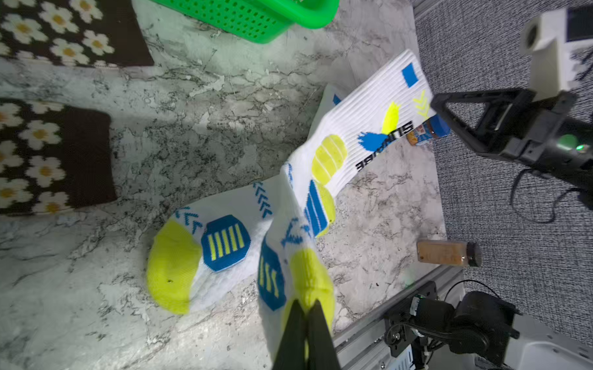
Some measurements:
**How far back from the lens is the point at (115,326)? In millimeters, please. Leave out the unit.**
172

**quick check: the point at (211,107) or the point at (105,141) closer to cam?**
point at (105,141)

**For this image, determine the depth of the point at (500,198). In millimeters, please. Leave out the unit.**
557

